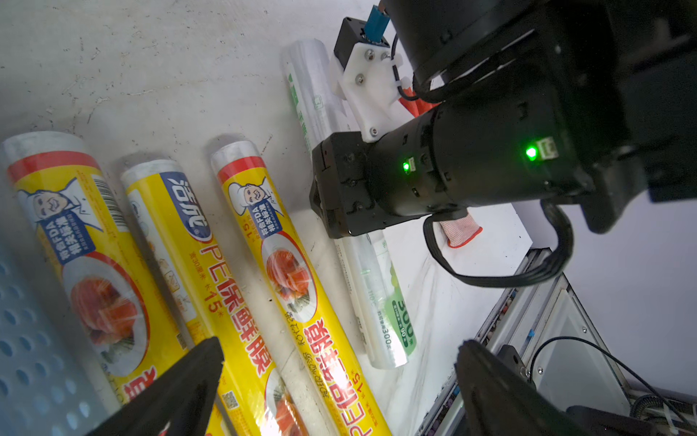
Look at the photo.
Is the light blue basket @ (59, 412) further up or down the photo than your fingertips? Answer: down
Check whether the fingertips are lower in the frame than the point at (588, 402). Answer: no
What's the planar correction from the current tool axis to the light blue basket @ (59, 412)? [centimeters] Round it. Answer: 15 centimeters left, then 6 centimeters down
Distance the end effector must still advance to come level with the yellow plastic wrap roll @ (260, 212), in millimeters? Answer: approx. 111 millimeters
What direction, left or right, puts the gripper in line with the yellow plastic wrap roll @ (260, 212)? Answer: left
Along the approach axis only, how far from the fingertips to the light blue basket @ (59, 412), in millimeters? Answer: approx. 7 millimeters
